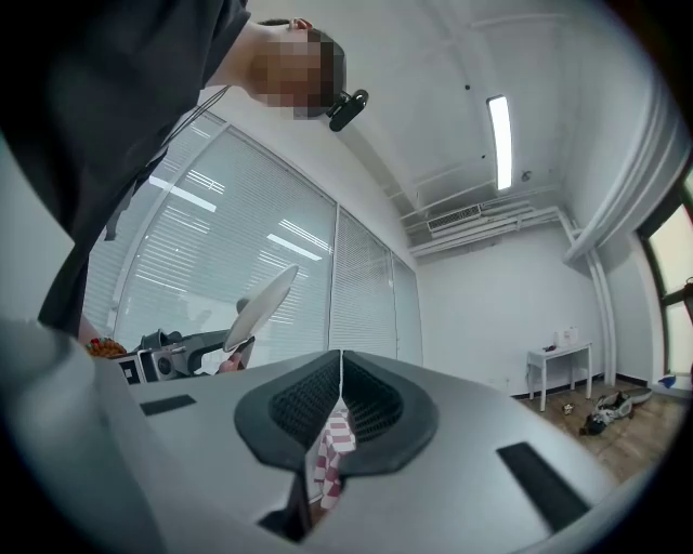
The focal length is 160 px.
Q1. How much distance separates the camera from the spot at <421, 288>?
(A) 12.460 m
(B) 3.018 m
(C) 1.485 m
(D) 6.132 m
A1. B

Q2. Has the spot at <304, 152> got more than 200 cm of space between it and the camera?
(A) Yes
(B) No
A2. B

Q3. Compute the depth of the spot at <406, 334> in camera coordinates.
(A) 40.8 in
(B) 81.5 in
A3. B

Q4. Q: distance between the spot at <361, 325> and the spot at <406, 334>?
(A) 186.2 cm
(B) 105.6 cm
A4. B

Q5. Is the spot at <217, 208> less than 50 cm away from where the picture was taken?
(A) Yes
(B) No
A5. B

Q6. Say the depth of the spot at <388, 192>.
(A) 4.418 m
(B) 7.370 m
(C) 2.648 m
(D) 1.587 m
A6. C

